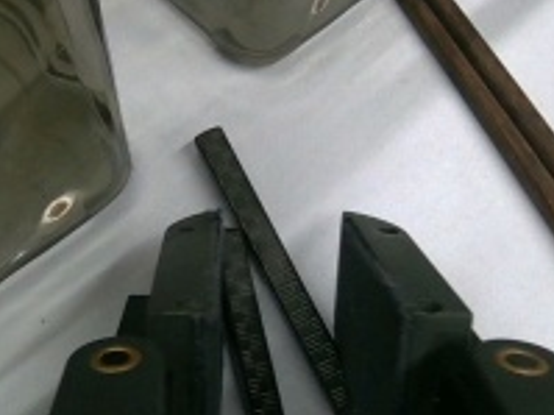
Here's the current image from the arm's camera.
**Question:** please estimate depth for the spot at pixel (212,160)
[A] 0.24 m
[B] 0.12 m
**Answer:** B

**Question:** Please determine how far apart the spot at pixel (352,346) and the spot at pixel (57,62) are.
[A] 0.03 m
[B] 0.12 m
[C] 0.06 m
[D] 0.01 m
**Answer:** C

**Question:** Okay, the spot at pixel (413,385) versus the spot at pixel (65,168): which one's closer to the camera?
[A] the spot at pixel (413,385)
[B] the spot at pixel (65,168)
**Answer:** A

